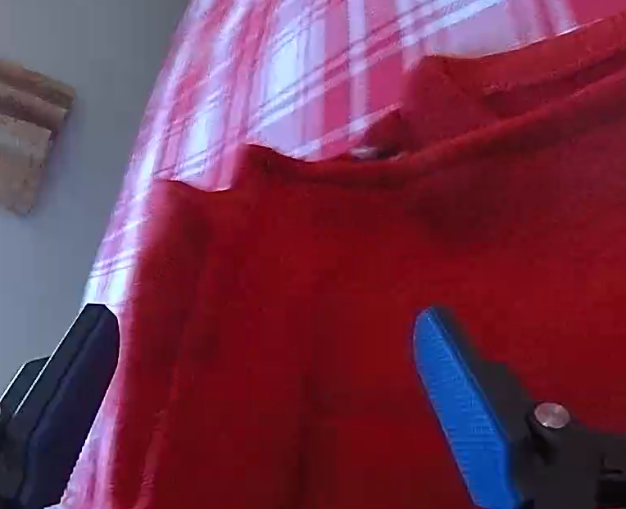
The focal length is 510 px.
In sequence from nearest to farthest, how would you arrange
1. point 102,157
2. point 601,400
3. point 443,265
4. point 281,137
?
point 601,400 < point 443,265 < point 281,137 < point 102,157

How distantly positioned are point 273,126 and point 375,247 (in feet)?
0.556

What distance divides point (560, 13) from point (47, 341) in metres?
1.568

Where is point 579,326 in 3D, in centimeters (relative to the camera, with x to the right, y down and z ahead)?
(7.9, 2.4, 13.4)

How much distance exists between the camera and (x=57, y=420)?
78 millimetres

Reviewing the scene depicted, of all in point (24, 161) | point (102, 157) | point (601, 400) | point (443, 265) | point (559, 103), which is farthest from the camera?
point (102, 157)

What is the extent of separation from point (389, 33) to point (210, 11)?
0.488 m

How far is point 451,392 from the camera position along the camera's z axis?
0.098 m

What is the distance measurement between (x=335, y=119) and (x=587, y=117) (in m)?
0.157

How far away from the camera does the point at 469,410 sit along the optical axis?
0.290 ft

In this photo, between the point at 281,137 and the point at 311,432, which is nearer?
the point at 311,432

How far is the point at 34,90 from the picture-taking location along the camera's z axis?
1287mm

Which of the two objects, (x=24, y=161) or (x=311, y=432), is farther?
(x=24, y=161)

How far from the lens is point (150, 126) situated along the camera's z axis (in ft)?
2.291

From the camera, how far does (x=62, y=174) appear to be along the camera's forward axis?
1414mm

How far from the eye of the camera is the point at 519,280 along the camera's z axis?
15.7 centimetres

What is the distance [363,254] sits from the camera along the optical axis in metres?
0.203

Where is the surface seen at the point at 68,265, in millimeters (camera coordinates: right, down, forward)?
(-747, 53, 1427)

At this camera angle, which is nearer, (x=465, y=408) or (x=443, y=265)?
(x=465, y=408)

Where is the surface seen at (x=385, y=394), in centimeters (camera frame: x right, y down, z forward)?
(2.6, 5.1, 17.7)

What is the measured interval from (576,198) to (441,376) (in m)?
0.086

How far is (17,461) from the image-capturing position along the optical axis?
66 millimetres
